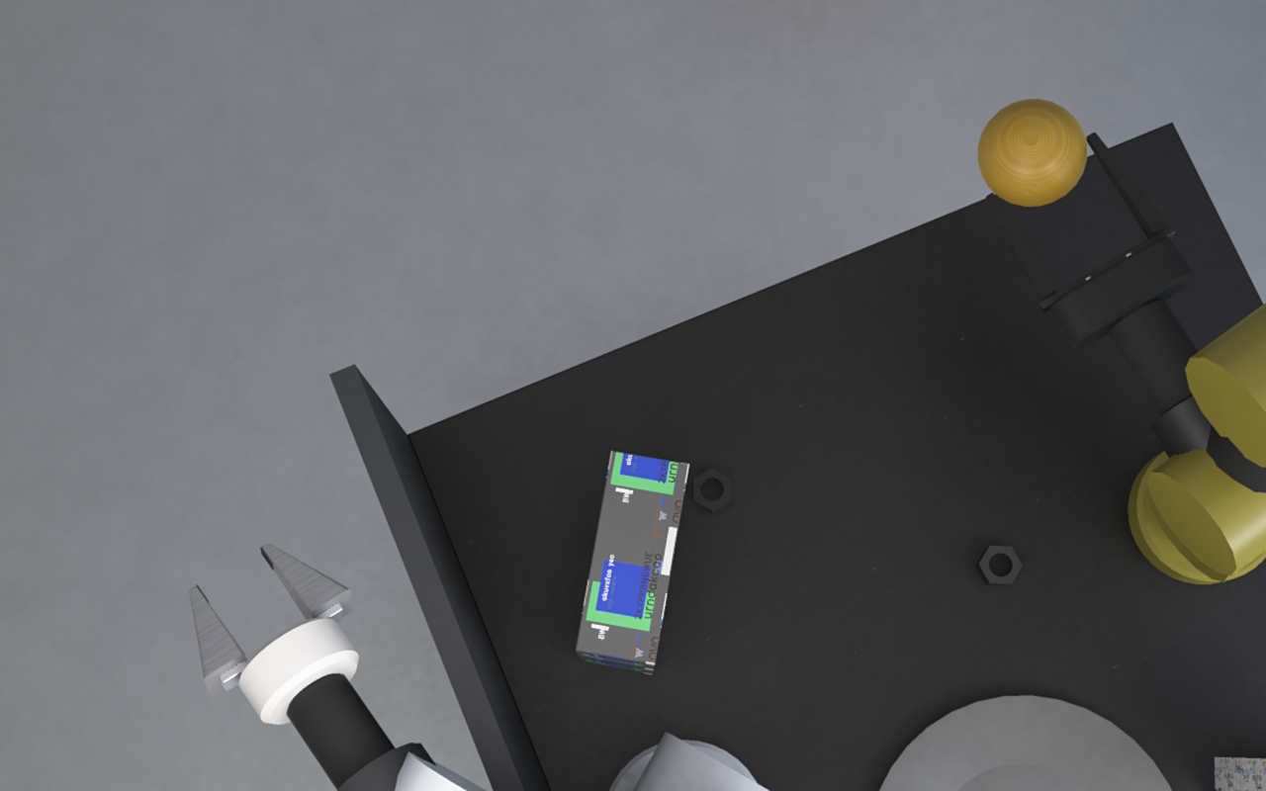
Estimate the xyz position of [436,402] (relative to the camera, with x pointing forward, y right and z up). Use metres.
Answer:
(2.446, -0.270, -0.010)

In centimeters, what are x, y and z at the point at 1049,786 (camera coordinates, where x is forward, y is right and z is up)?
(148.4, 34.8, -32.7)

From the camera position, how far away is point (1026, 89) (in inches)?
99.66

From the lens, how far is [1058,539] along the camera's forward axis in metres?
1.528

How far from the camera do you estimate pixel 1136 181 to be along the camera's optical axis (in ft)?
5.212

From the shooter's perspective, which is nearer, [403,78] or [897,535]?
[897,535]

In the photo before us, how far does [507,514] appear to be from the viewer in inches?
60.31

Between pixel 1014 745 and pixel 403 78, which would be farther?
pixel 403 78

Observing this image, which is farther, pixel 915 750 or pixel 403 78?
pixel 403 78

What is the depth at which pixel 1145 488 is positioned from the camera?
150.1cm

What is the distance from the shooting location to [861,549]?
60.08 inches

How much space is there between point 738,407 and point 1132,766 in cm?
44.6

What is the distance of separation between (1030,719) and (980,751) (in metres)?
0.050

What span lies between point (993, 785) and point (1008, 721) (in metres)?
0.055

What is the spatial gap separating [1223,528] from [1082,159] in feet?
0.979

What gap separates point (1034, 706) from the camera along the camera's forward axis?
148.3cm

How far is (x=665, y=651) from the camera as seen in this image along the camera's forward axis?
1.510 m

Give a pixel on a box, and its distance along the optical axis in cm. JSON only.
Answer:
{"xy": [631, 563], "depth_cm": 130.6}
